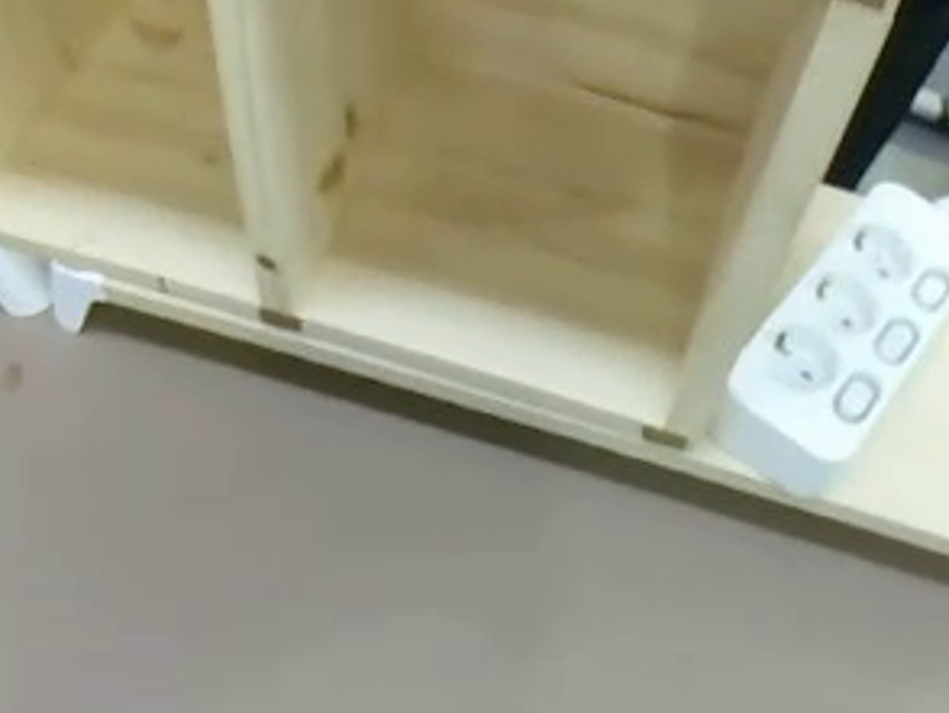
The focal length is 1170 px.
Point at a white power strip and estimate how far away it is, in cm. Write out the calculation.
Location: (818, 382)
Endpoints: (796, 290), (911, 368)
Apparent size = sqrt((911 - 796)^2 + (368 - 290)^2) = 139 px
Physical size ≈ 6.9 cm
Distance = focal length * physical size / apparent size = 1170 * 6.9 / 139 = 58.1 cm
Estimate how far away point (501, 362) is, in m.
0.54
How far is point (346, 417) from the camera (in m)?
0.59
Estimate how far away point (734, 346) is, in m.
0.47
